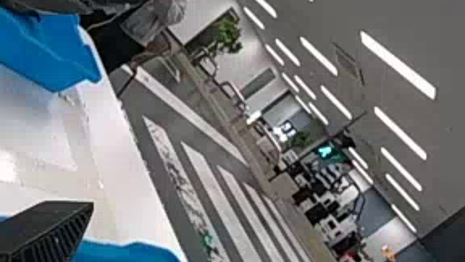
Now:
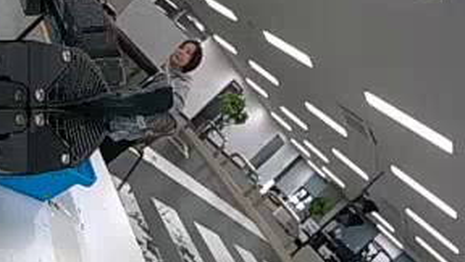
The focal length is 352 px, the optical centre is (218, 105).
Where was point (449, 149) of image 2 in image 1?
[431, 95]
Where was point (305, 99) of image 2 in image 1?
[301, 34]
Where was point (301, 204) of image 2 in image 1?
[284, 136]
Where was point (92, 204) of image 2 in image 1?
[95, 101]
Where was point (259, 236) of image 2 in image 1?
[240, 161]
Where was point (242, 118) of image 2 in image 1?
[236, 48]
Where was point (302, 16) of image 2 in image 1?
out of view
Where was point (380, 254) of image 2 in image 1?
[351, 187]
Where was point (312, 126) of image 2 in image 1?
[304, 63]
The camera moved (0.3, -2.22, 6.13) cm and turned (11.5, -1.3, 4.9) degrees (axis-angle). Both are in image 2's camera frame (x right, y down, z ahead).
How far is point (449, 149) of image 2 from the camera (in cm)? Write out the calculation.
Same point in image 1: (431, 95)
Lens distortion: small
Corrected for the turn = (431, 95) rotated by (-11.5, 1.3, -4.9) degrees = (446, 147)
Shift in x = 446 - 449 = -3 px, too small to triangulate
Depth by eye ≈ 402.7 cm
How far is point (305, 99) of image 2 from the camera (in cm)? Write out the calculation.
Same point in image 1: (301, 34)
Lens distortion: small
Corrected for the turn = (301, 34) rotated by (-11.5, 1.3, -4.9) degrees = (304, 98)
Shift in x = 304 - 305 = -1 px, too small to triangulate
Depth by eye ≈ 706.2 cm
